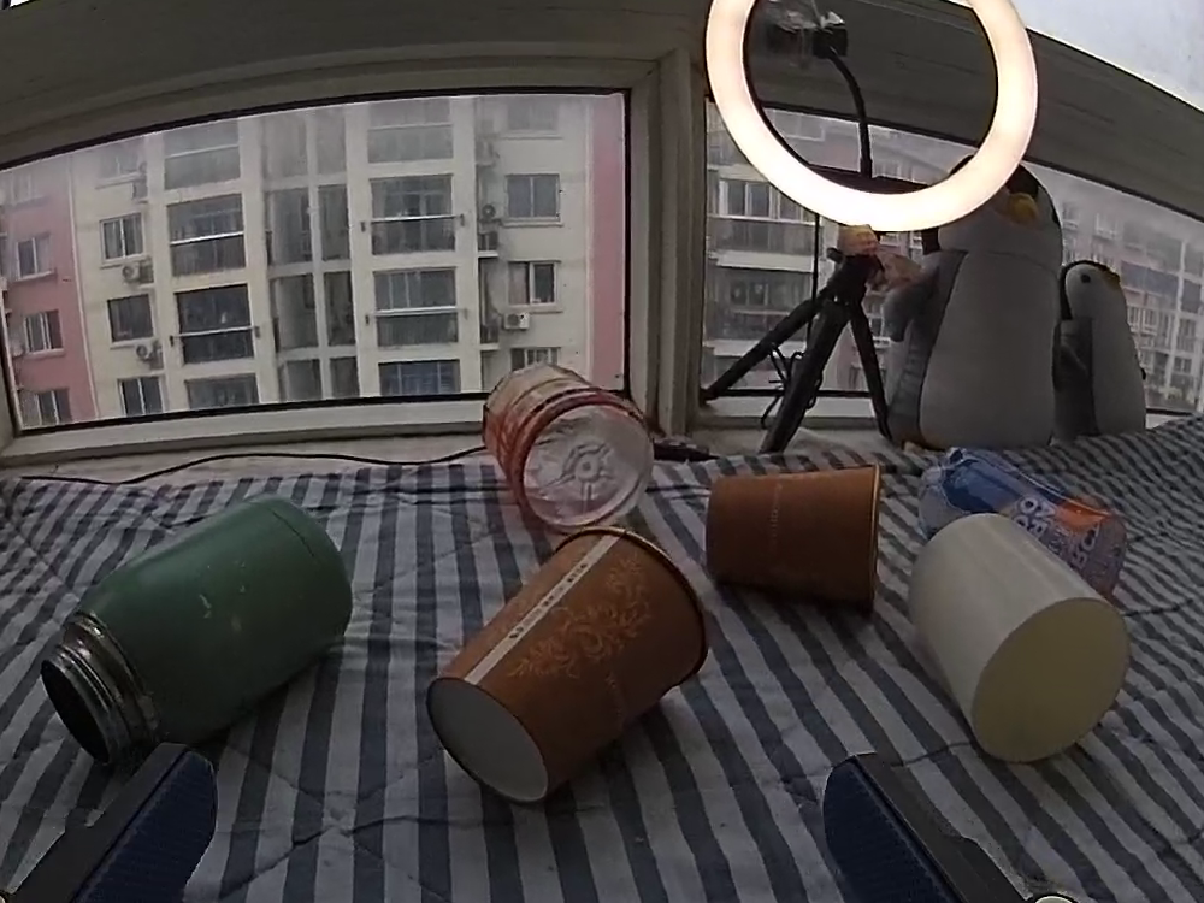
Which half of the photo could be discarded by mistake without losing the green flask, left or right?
Right
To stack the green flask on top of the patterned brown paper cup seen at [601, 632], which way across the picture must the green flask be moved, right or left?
Right
